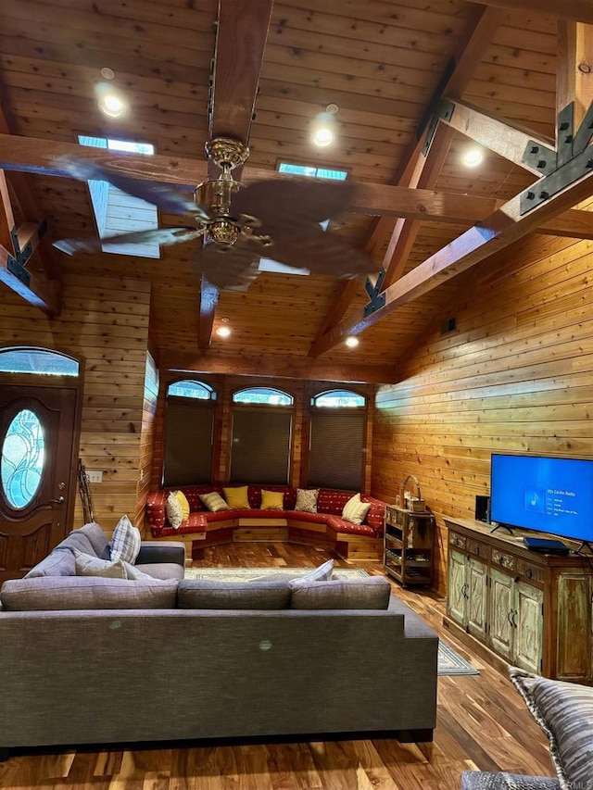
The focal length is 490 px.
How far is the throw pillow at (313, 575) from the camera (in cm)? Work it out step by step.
Edges: (290, 584), (334, 561)
Real size ≈ 31.3 cm
Size in the image = √((334 − 290)² + (584 − 561)²) = 50 px
Depth = focal length × real size ÷ size in the image = 490 × 31.3 ÷ 50 = 306.7 cm
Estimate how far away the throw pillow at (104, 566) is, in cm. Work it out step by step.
Edges: (74, 563), (124, 567)
Real size ≈ 30.3 cm
Size in the image = √((124 − 74)² + (567 − 563)²) = 50 px
Depth = focal length × real size ÷ size in the image = 490 × 30.3 ÷ 50 = 296.9 cm
